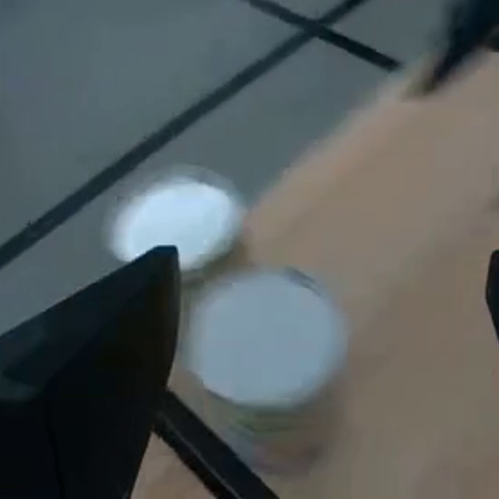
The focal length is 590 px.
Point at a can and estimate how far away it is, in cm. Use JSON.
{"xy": [263, 352], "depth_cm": 24.7}
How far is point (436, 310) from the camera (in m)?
0.358
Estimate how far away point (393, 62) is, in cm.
212.7
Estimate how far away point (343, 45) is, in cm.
221.6
